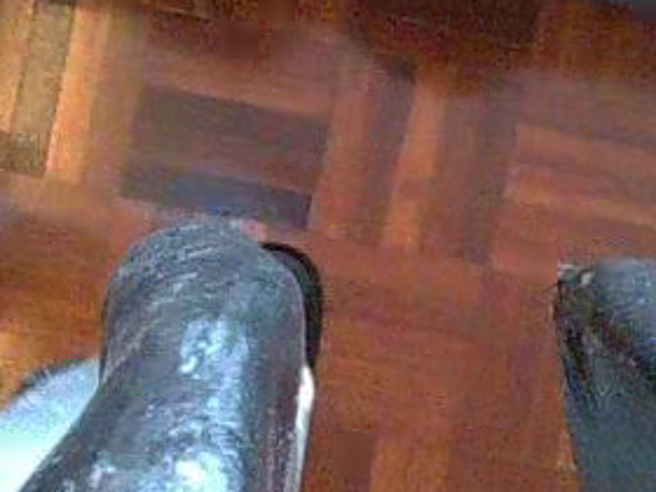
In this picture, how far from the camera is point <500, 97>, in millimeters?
About 672mm
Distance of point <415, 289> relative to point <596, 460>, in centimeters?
About 59.4cm
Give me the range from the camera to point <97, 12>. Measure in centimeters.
About 64.9cm
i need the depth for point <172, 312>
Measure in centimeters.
About 7.6cm
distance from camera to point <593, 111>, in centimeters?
About 67.7cm
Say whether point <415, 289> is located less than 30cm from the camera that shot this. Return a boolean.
False
